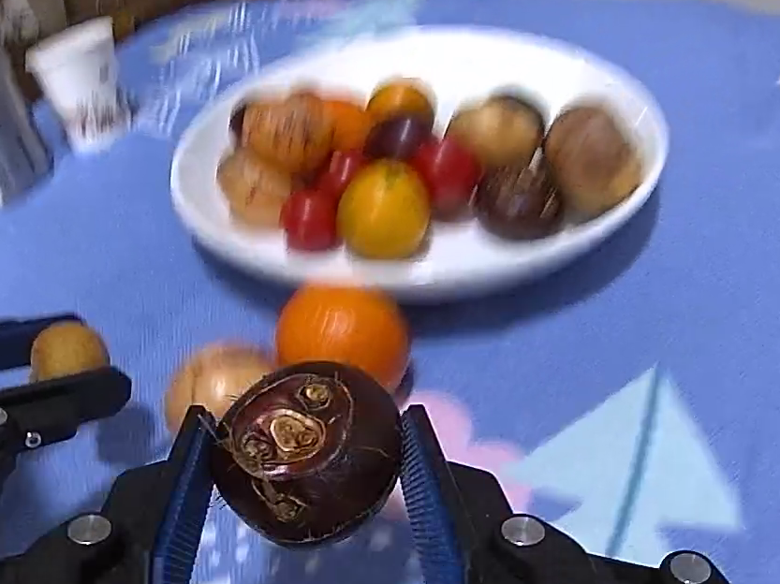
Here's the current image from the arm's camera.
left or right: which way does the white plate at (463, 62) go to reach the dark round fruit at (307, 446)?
Left
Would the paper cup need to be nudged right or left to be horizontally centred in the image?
Right
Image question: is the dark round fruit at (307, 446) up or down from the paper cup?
Down
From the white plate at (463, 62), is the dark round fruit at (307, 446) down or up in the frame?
Down
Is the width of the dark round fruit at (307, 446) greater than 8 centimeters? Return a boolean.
False
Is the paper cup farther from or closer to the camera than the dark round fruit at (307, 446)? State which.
Farther
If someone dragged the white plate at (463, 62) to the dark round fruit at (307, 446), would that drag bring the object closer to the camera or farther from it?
Closer
